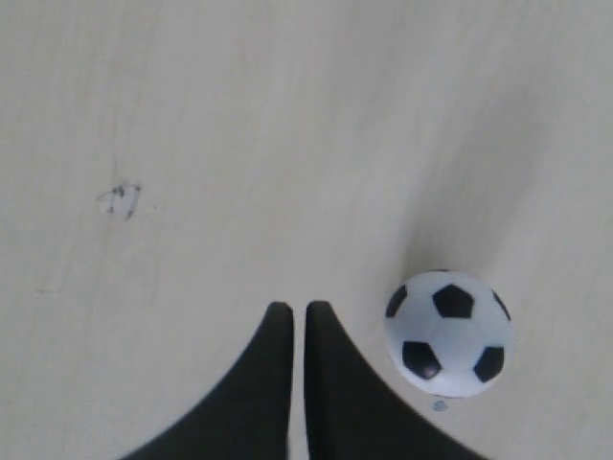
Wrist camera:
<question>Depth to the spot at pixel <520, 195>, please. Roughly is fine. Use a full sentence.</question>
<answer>The spot at pixel <520, 195> lies at roughly 15cm from the camera.</answer>
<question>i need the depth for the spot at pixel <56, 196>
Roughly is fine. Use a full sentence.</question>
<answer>In this image, the depth of the spot at pixel <56, 196> is roughly 14cm.</answer>
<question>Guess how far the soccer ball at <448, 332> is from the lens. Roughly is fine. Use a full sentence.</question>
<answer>From where the picture was taken, the soccer ball at <448, 332> is about 12cm away.</answer>
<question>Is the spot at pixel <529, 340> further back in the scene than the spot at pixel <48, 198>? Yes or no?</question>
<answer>yes</answer>
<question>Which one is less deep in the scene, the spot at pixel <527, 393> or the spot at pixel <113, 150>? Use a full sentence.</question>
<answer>For the spot at pixel <527, 393> versus the spot at pixel <113, 150>, closer to the camera is the spot at pixel <113, 150>.</answer>
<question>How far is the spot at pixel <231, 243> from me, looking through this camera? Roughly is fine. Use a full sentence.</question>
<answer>From the look of it, the spot at pixel <231, 243> is 14cm from the camera.</answer>
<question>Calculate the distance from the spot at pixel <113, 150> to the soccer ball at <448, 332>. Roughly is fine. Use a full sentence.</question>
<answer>Measured point to point, the spot at pixel <113, 150> and the soccer ball at <448, 332> are 10cm apart.</answer>
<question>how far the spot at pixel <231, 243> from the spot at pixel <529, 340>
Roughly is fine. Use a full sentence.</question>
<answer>The real-world distance between the spot at pixel <231, 243> and the spot at pixel <529, 340> is approximately 11cm.</answer>
